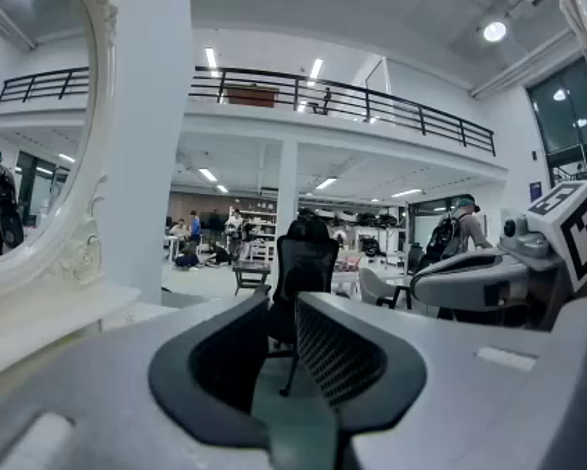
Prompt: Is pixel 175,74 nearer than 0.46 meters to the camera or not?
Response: No.

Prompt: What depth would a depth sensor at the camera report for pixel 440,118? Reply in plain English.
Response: Estimated at 3.66 meters.

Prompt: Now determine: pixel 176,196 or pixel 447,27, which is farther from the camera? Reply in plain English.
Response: Pixel 176,196 sits farther back.

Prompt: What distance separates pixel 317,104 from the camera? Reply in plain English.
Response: Approximately 3.15 meters.

